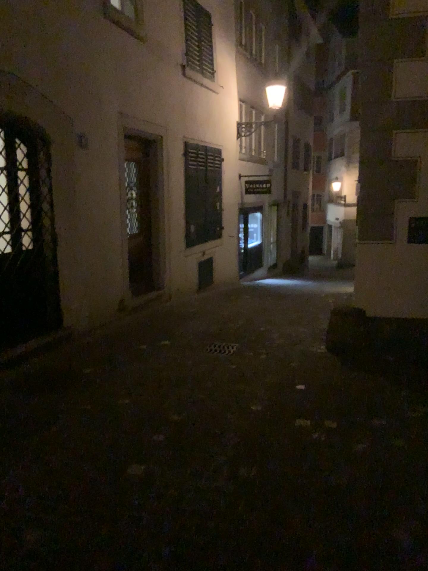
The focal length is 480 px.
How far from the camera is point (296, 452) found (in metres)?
3.03

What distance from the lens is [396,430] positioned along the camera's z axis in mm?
3277

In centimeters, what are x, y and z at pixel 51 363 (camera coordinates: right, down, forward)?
(-163, 85, 482)

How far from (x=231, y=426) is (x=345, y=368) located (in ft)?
5.31

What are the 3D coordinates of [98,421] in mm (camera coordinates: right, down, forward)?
(-852, 1054, 3543)

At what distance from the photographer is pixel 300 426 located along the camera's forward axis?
3.41m

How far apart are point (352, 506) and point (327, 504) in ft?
0.40

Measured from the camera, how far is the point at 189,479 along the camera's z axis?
2.78m

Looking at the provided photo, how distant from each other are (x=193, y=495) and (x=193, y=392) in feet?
4.99

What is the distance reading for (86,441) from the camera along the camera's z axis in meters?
3.24

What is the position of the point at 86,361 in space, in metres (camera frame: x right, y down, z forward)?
(-1.30, 0.84, 4.92)

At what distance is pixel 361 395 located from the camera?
394 cm

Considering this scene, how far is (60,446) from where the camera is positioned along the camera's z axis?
318 cm

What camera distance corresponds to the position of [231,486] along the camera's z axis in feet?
8.81

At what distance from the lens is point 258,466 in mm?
2887
